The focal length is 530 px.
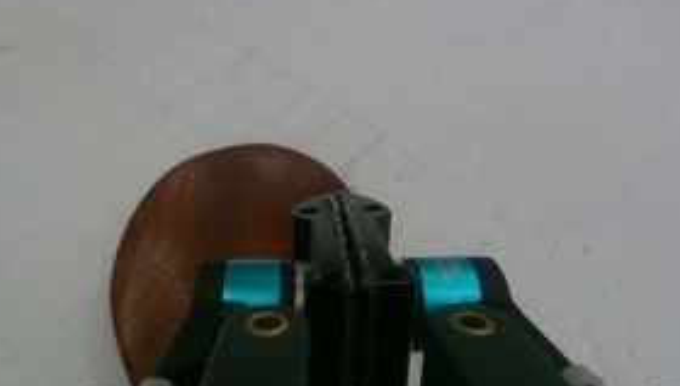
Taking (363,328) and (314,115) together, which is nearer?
(363,328)

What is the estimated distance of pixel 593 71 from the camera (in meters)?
0.217

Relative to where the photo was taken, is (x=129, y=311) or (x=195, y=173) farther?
(x=195, y=173)

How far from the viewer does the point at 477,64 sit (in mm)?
223

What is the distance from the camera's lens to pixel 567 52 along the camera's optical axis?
22.6 cm

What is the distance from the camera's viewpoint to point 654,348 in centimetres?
14.4

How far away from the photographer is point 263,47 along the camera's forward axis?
238 mm

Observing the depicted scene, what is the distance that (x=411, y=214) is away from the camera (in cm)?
17.5

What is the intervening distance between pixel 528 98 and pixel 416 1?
0.079 metres

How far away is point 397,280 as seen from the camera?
73 mm

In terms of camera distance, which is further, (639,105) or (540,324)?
(639,105)

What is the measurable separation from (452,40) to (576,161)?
0.258 feet

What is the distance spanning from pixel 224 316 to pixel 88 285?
109 mm

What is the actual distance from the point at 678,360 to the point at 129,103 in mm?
207

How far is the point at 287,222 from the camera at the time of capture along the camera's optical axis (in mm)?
159

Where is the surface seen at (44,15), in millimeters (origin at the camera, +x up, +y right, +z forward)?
(94, -156, 268)

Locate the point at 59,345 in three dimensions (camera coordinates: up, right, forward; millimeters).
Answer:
(-46, -84, 147)

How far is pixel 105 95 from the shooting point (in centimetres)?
22.2

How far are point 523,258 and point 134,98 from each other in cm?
16.4

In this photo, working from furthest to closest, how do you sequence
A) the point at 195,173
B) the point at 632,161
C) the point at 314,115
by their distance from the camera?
the point at 314,115, the point at 632,161, the point at 195,173

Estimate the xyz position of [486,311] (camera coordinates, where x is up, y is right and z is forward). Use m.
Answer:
(-0.015, 0.019, 0.069)

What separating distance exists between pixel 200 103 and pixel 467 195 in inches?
4.42

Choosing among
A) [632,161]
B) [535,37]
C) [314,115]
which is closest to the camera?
[632,161]
